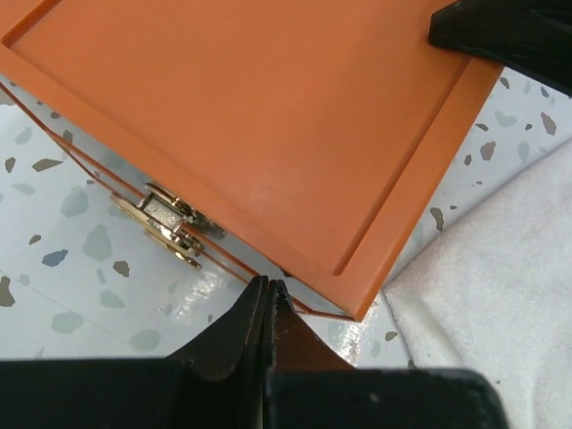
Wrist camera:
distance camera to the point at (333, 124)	141 mm
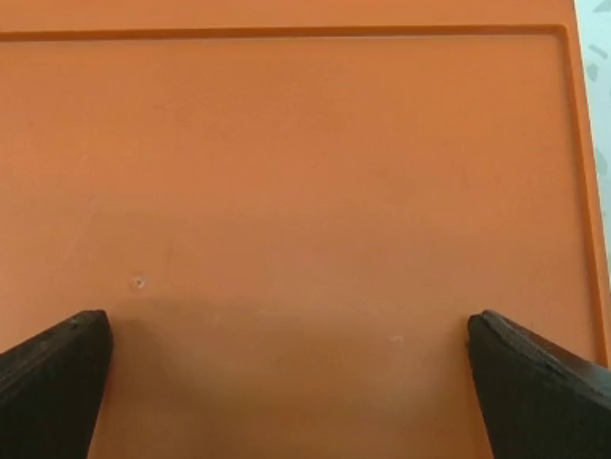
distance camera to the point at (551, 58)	172 mm
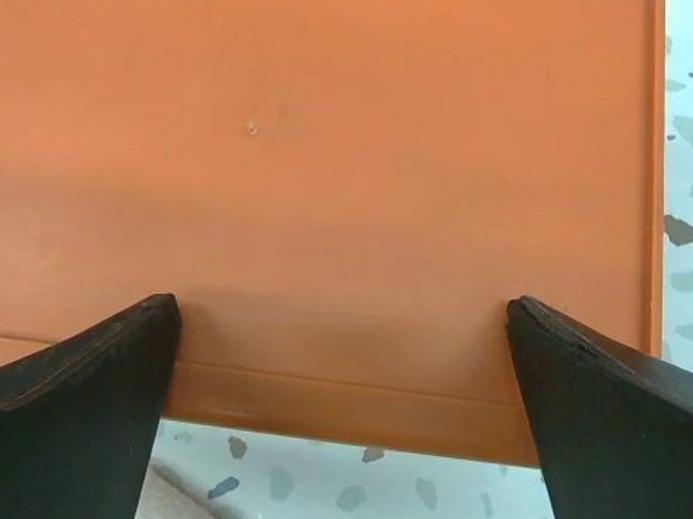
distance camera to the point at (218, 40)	167 mm
